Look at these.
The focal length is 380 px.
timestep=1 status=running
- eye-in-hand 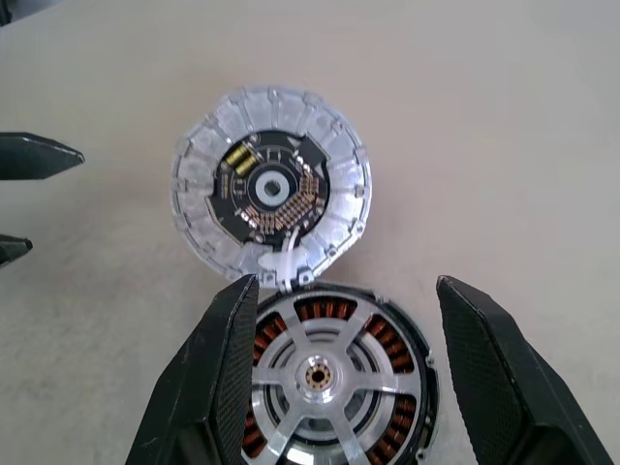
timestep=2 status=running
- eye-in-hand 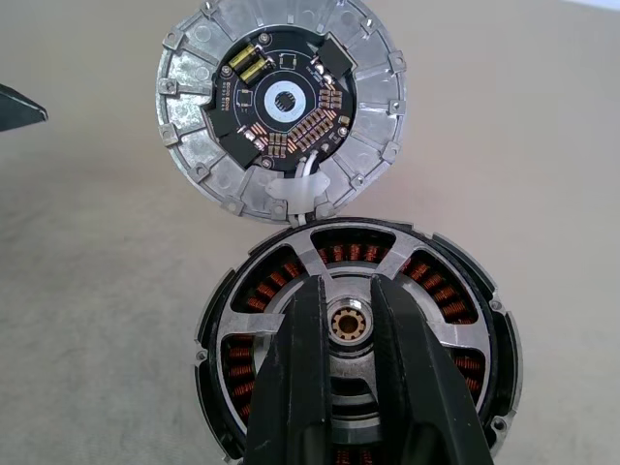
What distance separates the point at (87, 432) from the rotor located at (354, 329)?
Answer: It comes to 5.0 inches.
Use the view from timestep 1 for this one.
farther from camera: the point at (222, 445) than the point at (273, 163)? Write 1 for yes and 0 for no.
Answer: 0
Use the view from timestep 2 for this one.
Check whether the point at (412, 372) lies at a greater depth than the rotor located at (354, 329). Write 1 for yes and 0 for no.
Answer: 0
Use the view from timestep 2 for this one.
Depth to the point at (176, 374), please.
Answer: About 6.6 inches from the camera.
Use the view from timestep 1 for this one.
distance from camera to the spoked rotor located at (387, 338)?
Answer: Depth: 5.6 inches.
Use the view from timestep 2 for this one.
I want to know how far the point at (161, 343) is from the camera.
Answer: That's 7.0 inches.
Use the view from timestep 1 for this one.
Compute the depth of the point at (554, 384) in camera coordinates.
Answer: It's roughly 2.7 inches from the lens.
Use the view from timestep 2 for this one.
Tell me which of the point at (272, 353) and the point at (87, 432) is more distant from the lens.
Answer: The point at (87, 432) is farther.
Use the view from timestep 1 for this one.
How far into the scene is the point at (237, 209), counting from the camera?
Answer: The camera is 6.3 inches from the point at (237, 209).
